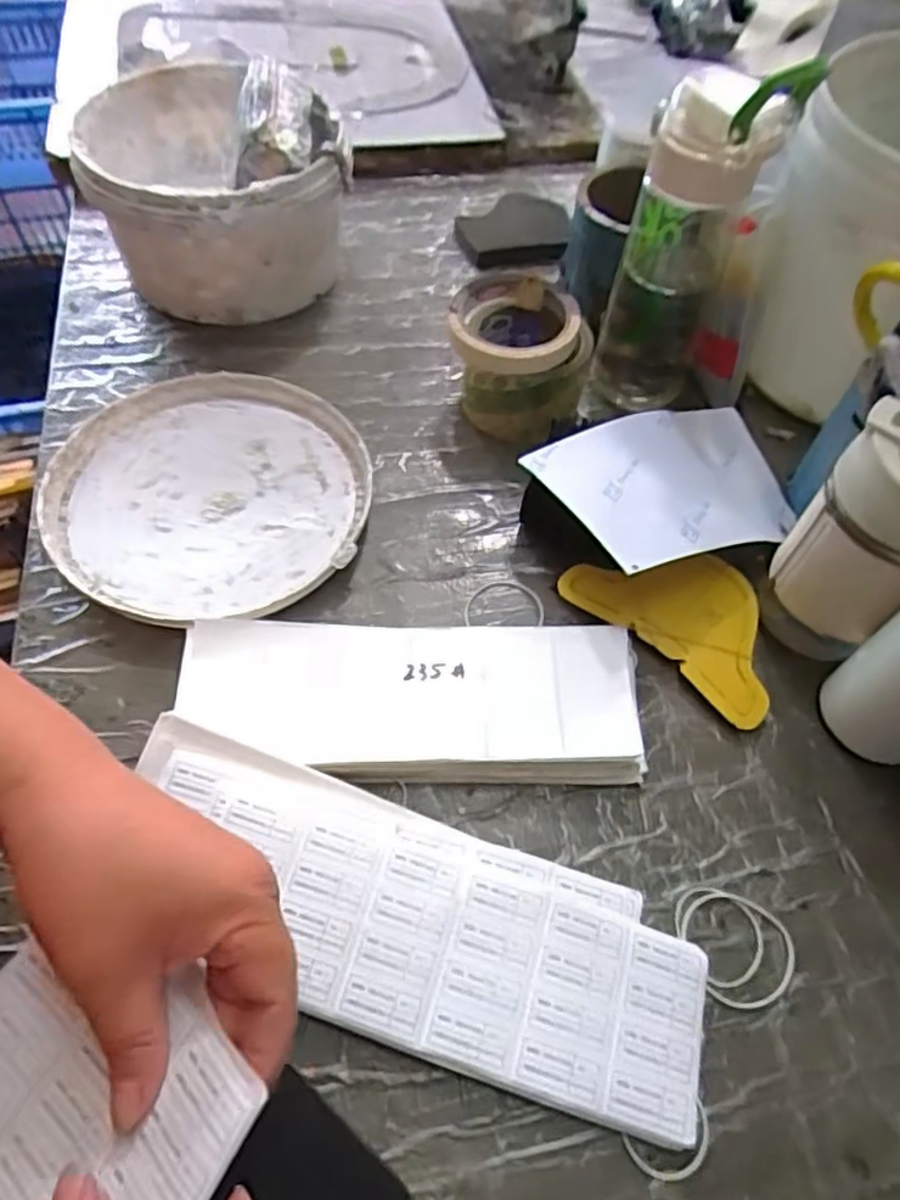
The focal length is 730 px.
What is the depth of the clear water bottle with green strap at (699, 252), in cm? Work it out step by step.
Endpoints: (746, 75), (624, 414)
Physical span ≈ 25.0 cm
Apparent span = √((746 - 624)² + (414 - 75)²) = 360 px
Depth = focal length · physical span / apparent span = 730 · 25.0 / 360 = 50.7 cm
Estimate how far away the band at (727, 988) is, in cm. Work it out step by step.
Endpoints: (734, 894), (735, 1011)
Physical span ≈ 6.0 cm
Apparent span = √((735 - 734)² + (1011 - 894)²) = 117 px
Depth = focal length · physical span / apparent span = 730 · 6.0 / 117 = 37.4 cm
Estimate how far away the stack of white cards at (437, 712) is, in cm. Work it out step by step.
Endpoints: (173, 703), (638, 709)
Physical span ≈ 26.9 cm
Apparent span = √((638 - 173)² + (709 - 703)²) = 465 px
Depth = focal length · physical span / apparent span = 730 · 26.9 / 465 = 42.2 cm
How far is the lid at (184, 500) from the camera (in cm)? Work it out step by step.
Endpoints: (35, 500), (371, 500)
Physical span ≈ 23.5 cm
Apparent span = 371 - 35 = 336 px
Depth = focal length · physical span / apparent span = 730 · 23.5 / 336 = 51.1 cm
